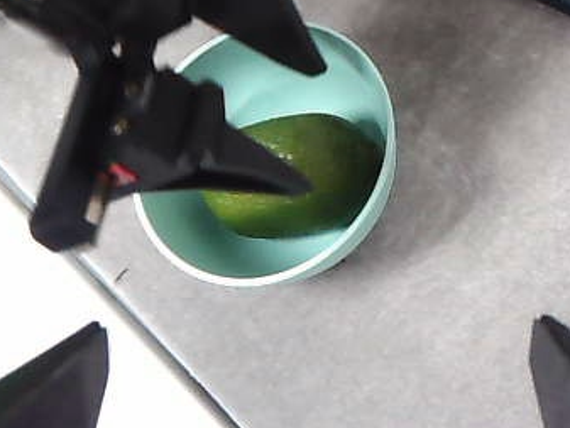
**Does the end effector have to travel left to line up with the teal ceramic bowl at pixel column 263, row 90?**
Yes.

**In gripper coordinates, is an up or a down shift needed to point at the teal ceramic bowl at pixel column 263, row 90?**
Down.

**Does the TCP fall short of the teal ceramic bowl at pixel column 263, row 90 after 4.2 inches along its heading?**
Yes.

